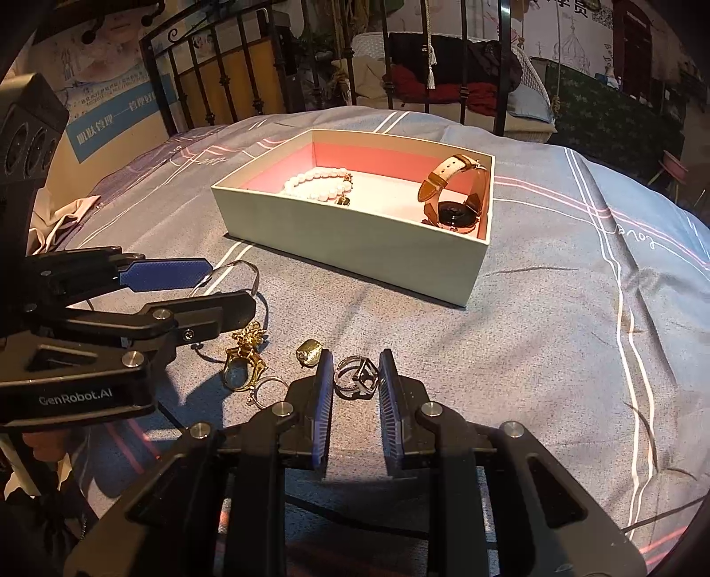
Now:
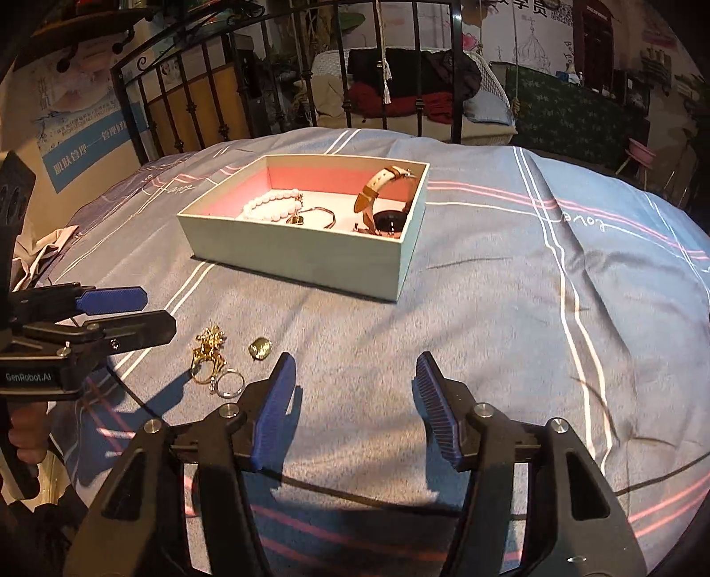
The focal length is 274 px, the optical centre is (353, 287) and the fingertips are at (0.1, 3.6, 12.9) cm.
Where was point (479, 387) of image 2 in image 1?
[554, 410]
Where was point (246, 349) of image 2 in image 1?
[292, 353]
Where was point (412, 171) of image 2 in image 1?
[481, 162]
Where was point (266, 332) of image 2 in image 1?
[317, 333]
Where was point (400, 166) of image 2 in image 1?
[468, 155]
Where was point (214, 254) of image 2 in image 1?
[251, 233]
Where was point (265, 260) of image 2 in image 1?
[314, 246]
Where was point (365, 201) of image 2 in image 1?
[432, 190]
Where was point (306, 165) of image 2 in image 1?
[355, 143]
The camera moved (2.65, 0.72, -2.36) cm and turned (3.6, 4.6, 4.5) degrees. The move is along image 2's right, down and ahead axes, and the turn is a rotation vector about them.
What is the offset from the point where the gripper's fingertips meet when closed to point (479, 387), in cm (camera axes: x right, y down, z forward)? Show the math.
Same point in image 1: (554, 410)
Lens distortion: too large to triangulate
Depth ~ 12.1 cm
Right of the camera ~ 6.3 cm
Down from the camera ~ 5.0 cm
Offset = (right, down, depth) - fingertips = (6.3, 5.0, 12.1) - (0.1, 3.6, 12.9) = (6.2, 1.4, -0.8) cm
If I closed now, would that point be between the fingertips? no
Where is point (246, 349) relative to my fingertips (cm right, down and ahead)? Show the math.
Same point in image 1: (292, 353)
Lens distortion: too large to triangulate
Depth ~ 15.8 cm
Right of the camera ~ -6.7 cm
Down from the camera ~ 3.9 cm
Offset = (right, down, depth) - fingertips = (-6.7, 3.9, 15.8) - (0.1, 3.6, 12.9) = (-6.8, 0.3, 2.9) cm
If I closed now, would that point be between the fingertips? no
